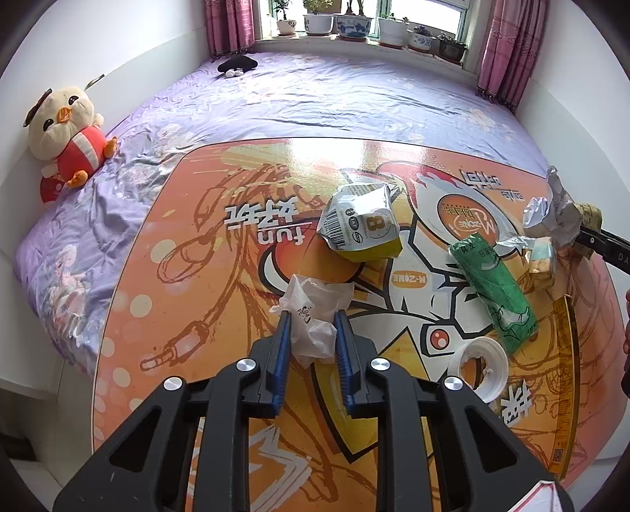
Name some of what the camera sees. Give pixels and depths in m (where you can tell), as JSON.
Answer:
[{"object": "plush duck", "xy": [65, 130]}, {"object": "orange cartoon-print table", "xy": [189, 284], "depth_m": 0.143}, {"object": "white ring lid", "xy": [478, 364]}, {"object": "green packet", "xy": [492, 292], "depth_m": 0.128}, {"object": "clear plastic bag", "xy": [315, 292]}]

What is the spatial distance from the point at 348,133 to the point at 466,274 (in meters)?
0.67

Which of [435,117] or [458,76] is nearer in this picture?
[435,117]

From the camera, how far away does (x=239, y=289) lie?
14.1cm

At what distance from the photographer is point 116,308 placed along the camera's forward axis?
13.1 cm

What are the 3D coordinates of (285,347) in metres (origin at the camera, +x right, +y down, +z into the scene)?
(-0.011, 0.035, 0.092)

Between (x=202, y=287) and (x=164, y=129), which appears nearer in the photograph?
(x=202, y=287)

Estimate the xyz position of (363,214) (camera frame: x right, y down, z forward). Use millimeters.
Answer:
(27, -25, 129)

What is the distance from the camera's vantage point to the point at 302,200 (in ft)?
0.59

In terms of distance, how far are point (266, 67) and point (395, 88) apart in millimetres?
733

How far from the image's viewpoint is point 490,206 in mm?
184

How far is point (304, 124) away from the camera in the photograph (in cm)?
69.9

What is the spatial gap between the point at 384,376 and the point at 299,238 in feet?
0.36

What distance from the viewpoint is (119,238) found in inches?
18.05

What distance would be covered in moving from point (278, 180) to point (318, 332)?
0.13 metres

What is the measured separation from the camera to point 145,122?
0.74 metres

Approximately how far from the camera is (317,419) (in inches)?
4.02

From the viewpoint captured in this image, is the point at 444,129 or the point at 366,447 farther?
the point at 444,129
